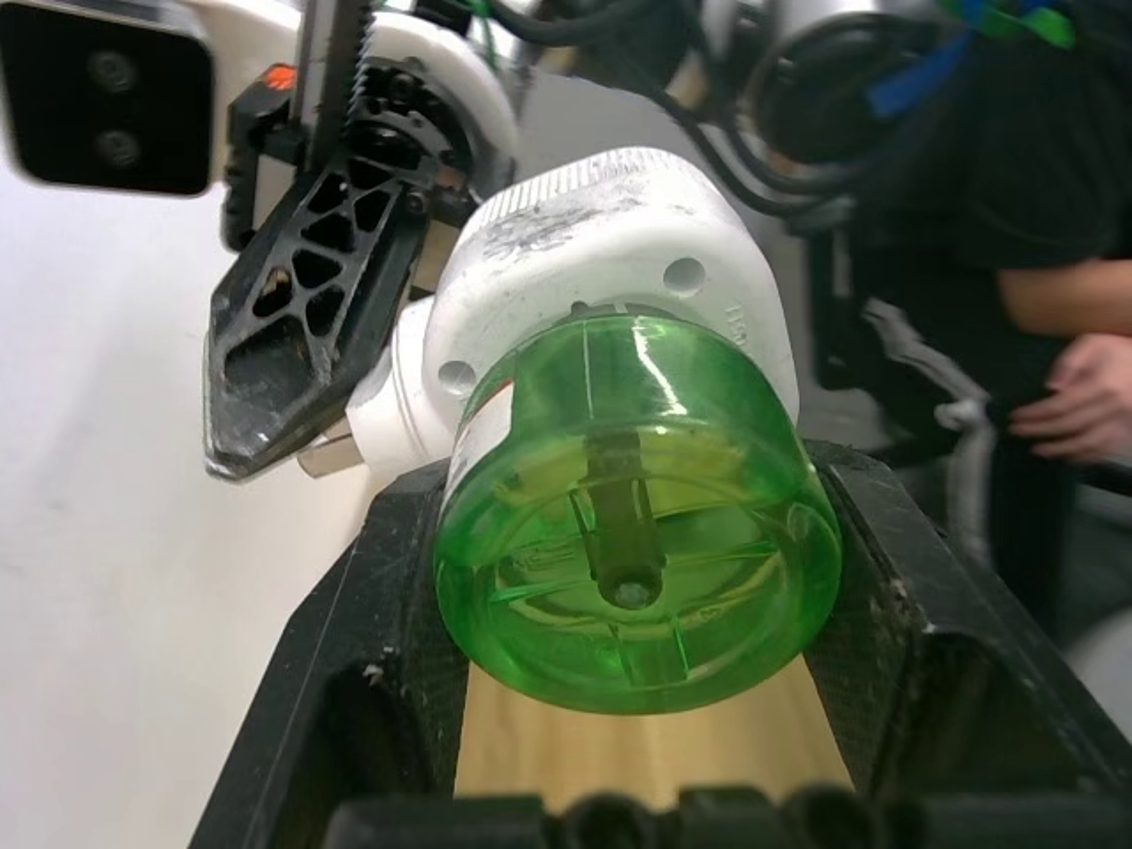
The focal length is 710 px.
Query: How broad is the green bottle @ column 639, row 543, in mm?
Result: It measures about 38 mm.
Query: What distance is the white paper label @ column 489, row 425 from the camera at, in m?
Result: Somewhere near 0.073 m.
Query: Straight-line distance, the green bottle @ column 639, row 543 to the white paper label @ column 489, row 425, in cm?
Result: About 2.0 cm.
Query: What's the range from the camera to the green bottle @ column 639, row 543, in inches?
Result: Maybe 2.7 in.
